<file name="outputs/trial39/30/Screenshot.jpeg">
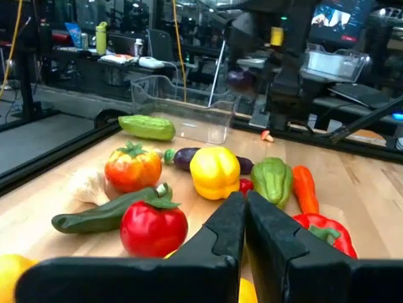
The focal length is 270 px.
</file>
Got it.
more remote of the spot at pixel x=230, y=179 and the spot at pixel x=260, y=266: the spot at pixel x=230, y=179
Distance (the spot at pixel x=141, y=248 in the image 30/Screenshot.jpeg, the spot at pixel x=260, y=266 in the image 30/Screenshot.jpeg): 231 millimeters
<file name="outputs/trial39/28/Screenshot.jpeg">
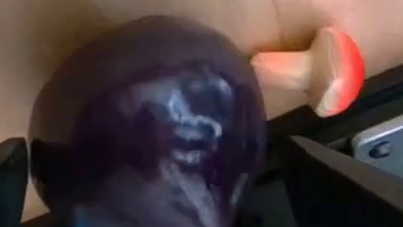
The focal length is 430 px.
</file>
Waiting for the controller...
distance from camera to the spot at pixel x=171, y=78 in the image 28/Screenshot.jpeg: 98 millimeters
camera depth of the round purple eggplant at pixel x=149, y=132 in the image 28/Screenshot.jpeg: 97 millimeters
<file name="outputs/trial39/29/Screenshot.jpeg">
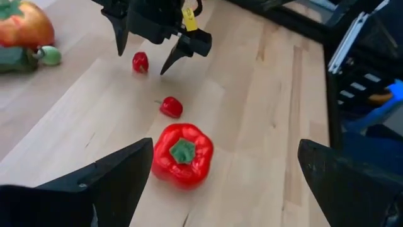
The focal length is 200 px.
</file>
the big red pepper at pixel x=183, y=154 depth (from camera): 229 millimeters
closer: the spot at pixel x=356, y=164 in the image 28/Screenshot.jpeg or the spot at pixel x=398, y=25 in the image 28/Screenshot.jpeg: the spot at pixel x=356, y=164 in the image 28/Screenshot.jpeg
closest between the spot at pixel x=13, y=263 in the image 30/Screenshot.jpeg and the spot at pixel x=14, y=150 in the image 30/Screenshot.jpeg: the spot at pixel x=13, y=263 in the image 30/Screenshot.jpeg
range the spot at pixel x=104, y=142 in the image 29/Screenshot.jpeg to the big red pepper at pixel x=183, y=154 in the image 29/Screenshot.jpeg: 132 millimeters
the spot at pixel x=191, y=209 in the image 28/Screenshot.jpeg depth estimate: 102 millimeters
